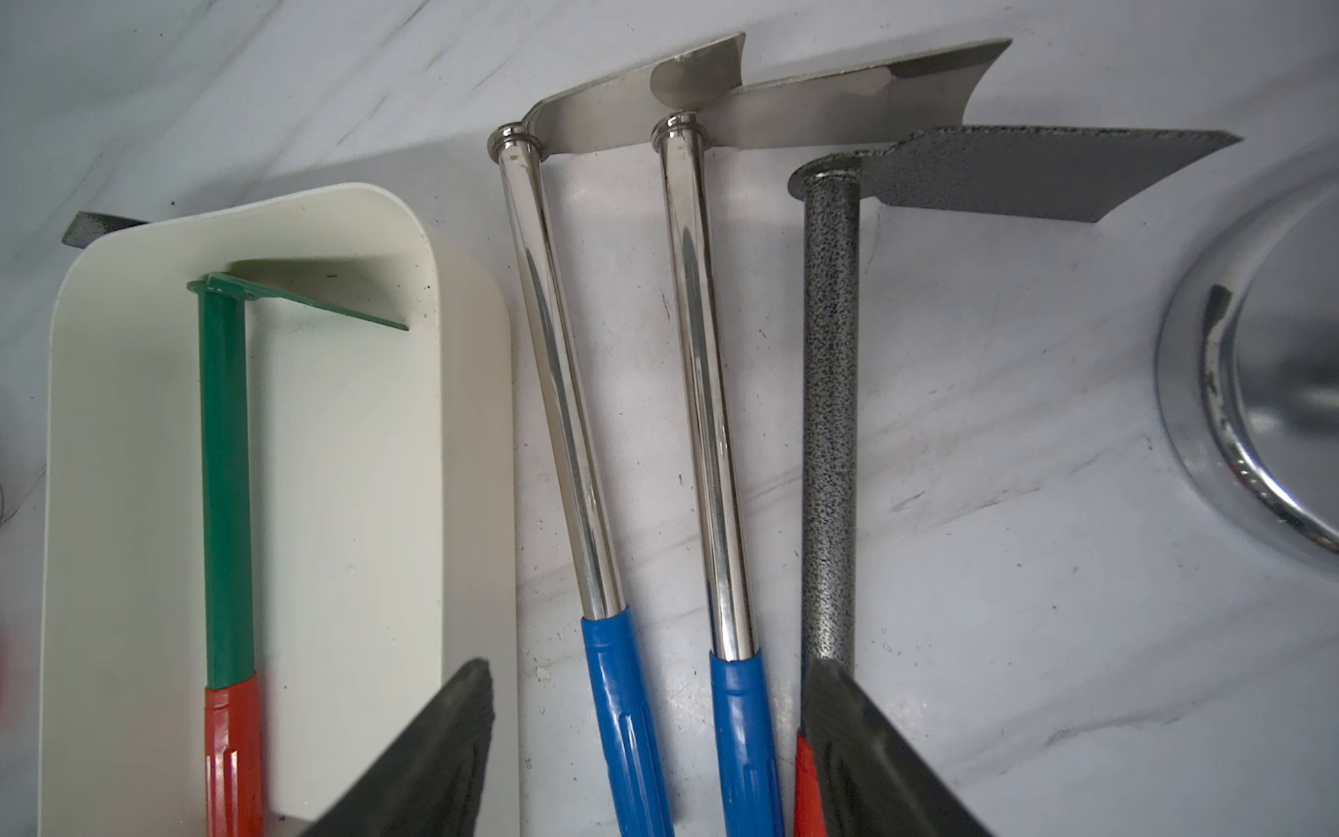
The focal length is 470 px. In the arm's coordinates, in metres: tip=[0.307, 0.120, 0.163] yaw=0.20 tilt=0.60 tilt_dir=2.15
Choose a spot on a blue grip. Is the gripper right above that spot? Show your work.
Blue grip: pixel (611, 640)
Spot straight below the gripper: (721, 562)
Error right in the picture ≈ -0.054 m
Error up in the picture ≈ -0.038 m
Picture right, in the arm's axes = (cos(yaw), sin(yaw)) = (cos(0.20), sin(0.20)) = (0.980, 0.199)
Picture up, in the arm's axes = (-sin(yaw), cos(yaw)) = (-0.199, 0.980)
Move = error right * picture right + error up * picture up = -0.054 * (0.980, 0.199) + (-0.038) * (-0.199, 0.980) = (-0.045, -0.048) m
Goal = tip + move = (0.307, 0.120) + (-0.045, -0.048) = (0.262, 0.072) m
Length of the move = sqrt((-0.045)^2 + (-0.048)^2) = 0.066 m
Lined up (within 0.02 m)? 0.066 >= 0.02, so no
